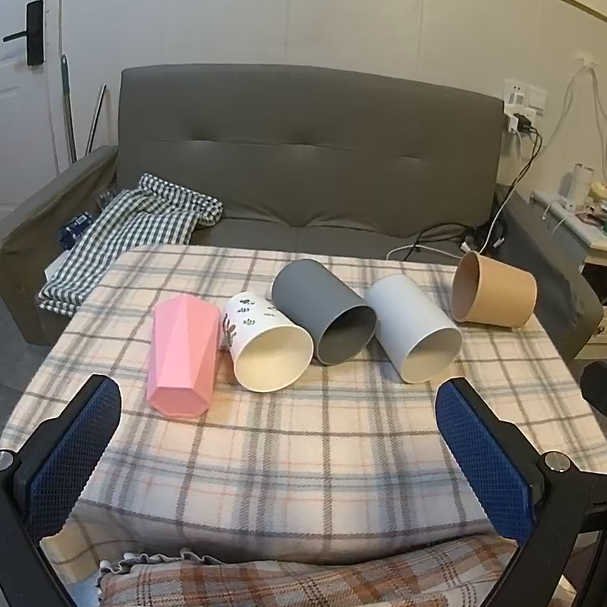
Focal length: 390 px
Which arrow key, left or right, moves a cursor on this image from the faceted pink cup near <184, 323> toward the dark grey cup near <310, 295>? right
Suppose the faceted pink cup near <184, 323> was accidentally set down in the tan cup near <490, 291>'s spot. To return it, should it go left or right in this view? left
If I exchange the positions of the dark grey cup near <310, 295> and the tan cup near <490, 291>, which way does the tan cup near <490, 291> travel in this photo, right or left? left
